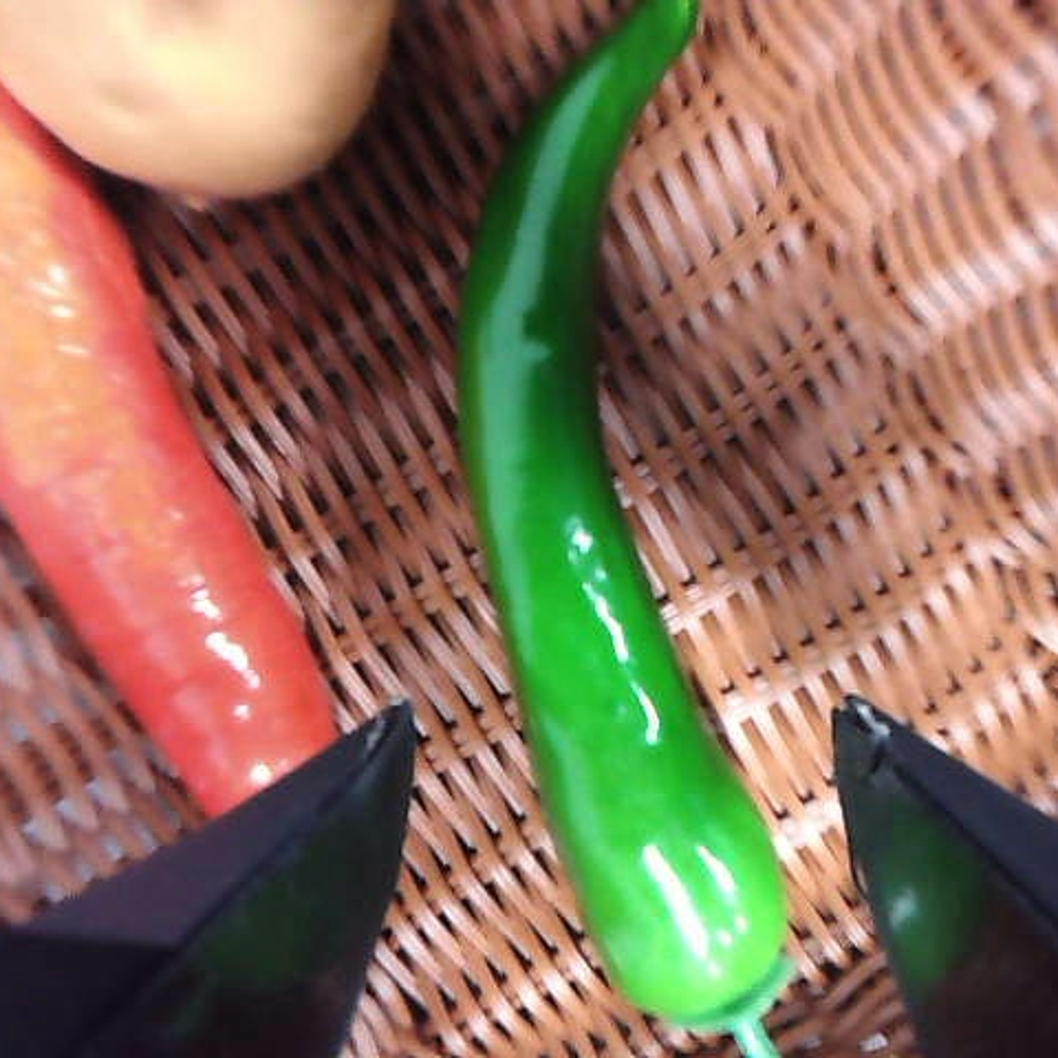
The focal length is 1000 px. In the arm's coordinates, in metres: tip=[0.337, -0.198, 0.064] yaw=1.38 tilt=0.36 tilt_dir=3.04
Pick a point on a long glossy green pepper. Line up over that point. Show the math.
Long glossy green pepper: pixel (578, 594)
Going straight down, the gripper lands at: (629, 714)
Offset right in the image ≈ -0.008 m
Offset up in the image ≈ 0.018 m
Image right, in the arm's axes = (cos(yaw), sin(yaw)) = (cos(1.38), sin(1.38)) = (0.190, 0.982)
Image up, in the arm's axes = (-sin(yaw), cos(yaw)) = (-0.982, 0.190)
Move = offset right × image right + offset up × image up = -0.008 × (0.190, 0.982) + 0.018 × (-0.982, 0.190) = (-0.019, -0.004) m
Goal = tip + move = (0.337, -0.198) + (-0.019, -0.004) = (0.318, -0.202) m
Length of the move = √((-0.019)² + (-0.004)²) = 0.019 m
Lined up to begin with (within 0.02 m)? 0.019 < 0.02, so yes
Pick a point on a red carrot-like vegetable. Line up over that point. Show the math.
Red carrot-like vegetable: pixel (93, 463)
Going straight down, the gripper lands at: (629, 714)
Offset right in the image ≈ -0.074 m
Offset up in the image ≈ 0.037 m
Image right, in the arm's axes = (cos(yaw), sin(yaw)) = (cos(1.38), sin(1.38)) = (0.190, 0.982)
Image up, in the arm's axes = (-sin(yaw), cos(yaw)) = (-0.982, 0.190)
Move = offset right × image right + offset up × image up = -0.074 × (0.190, 0.982) + 0.037 × (-0.982, 0.190) = (-0.050, -0.066) m
Goal = tip + move = (0.337, -0.198) + (-0.050, -0.066) = (0.287, -0.264) m
Length of the move = √((-0.050)² + (-0.066)²) = 0.083 m
Lined up to begin with (within 0.02 m)? 0.083 ≥ 0.02, so no
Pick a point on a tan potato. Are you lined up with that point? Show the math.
Tan potato: pixel (184, 78)
Going straight down, the gripper lands at: (629, 714)
Offset right in the image ≈ -0.052 m
Offset up in the image ≈ 0.082 m
Image right, in the arm's axes = (cos(yaw), sin(yaw)) = (cos(1.38), sin(1.38)) = (0.190, 0.982)
Image up, in the arm's axes = (-sin(yaw), cos(yaw)) = (-0.982, 0.190)
Move = offset right × image right + offset up × image up = -0.052 × (0.190, 0.982) + 0.082 × (-0.982, 0.190) = (-0.090, -0.035) m
Goal = tip + move = (0.337, -0.198) + (-0.090, -0.035) = (0.247, -0.233) m
Length of the move = √((-0.090)² + (-0.035)²) = 0.097 m
Lined up (within 0.02 m)? 0.097 ≥ 0.02, so no
